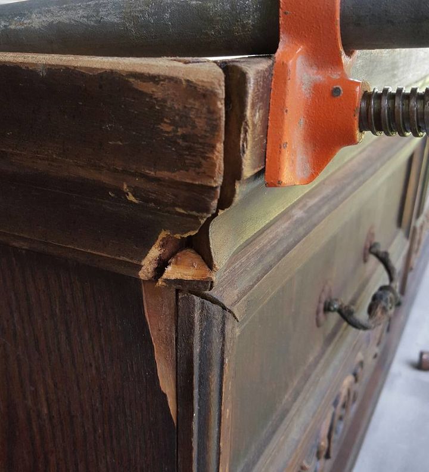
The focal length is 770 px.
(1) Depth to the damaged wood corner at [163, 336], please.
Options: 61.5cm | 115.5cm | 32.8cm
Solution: 32.8cm
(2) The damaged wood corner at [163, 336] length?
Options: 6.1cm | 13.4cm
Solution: 6.1cm
